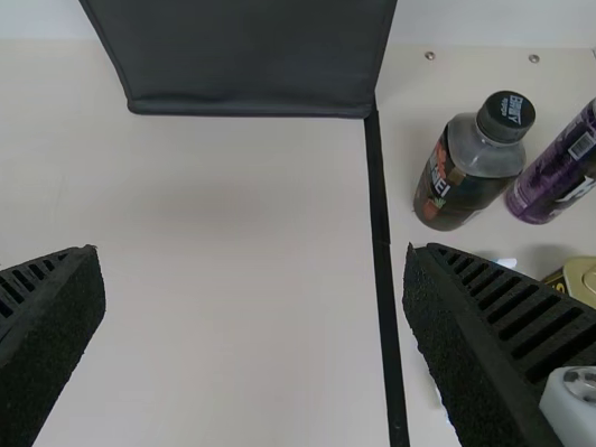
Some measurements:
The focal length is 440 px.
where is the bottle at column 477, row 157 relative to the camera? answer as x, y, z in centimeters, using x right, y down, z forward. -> (16.3, -6.1, 37.1)
